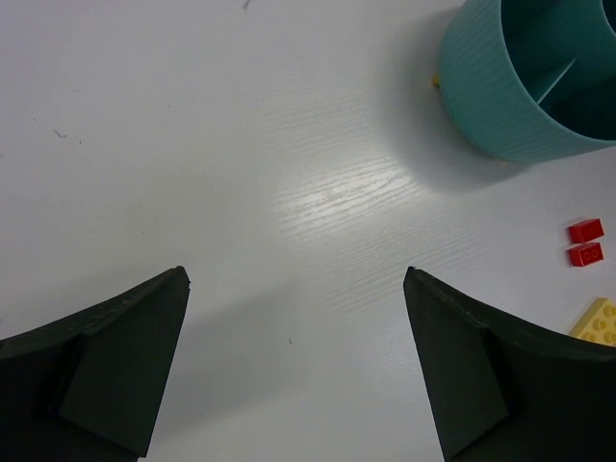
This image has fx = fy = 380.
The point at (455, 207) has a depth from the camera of 12.3 in.
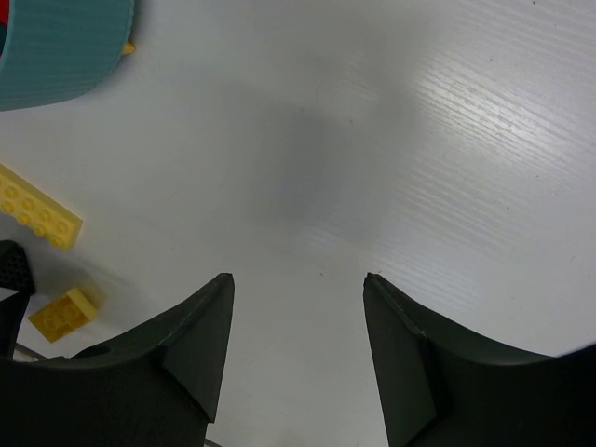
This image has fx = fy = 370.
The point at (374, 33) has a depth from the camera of 7.8 in.
